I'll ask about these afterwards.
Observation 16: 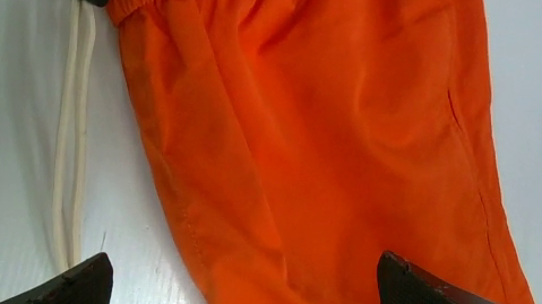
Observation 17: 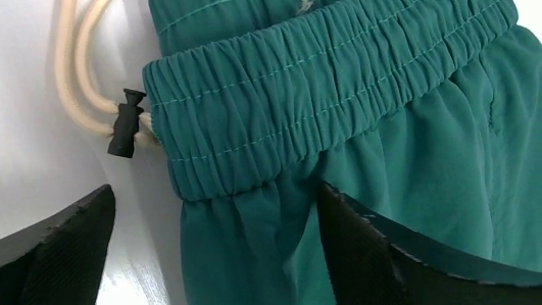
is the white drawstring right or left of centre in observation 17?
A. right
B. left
B.
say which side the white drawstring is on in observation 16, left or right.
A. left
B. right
A.
